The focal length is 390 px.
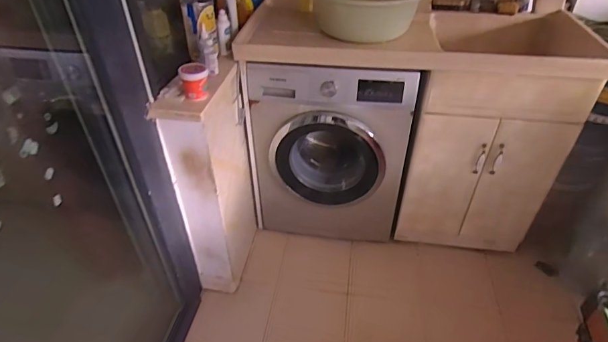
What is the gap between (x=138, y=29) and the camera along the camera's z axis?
3.169ft

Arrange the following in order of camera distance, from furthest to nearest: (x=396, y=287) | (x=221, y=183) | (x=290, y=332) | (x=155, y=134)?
(x=396, y=287), (x=290, y=332), (x=221, y=183), (x=155, y=134)

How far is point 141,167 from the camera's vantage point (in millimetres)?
1044

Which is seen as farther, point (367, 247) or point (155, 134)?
point (367, 247)

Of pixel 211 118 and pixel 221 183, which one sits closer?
pixel 211 118

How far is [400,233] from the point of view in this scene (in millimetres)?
1673

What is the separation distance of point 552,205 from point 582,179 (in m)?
0.150

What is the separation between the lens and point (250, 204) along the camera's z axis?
162.4 centimetres

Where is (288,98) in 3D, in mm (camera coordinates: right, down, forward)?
(-54, -251, 1339)

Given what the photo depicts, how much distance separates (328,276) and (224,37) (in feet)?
3.277

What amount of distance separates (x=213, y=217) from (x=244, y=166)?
0.830 feet

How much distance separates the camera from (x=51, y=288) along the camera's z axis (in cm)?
125.0

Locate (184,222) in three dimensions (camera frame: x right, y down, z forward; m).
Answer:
(-0.408, 0.177, 1.328)

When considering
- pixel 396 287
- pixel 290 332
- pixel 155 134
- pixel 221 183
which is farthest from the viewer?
pixel 396 287

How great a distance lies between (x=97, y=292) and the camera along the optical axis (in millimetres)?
1374

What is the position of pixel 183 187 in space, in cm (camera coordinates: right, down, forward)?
(-38.8, 5.5, 125.6)

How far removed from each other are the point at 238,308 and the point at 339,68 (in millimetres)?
959

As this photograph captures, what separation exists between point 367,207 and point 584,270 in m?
0.841

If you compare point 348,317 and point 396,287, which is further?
point 396,287

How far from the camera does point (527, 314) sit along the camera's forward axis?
1.564m

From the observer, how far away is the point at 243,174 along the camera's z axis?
1.490 metres

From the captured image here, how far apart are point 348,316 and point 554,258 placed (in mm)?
868

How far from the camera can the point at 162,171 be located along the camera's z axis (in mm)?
1162
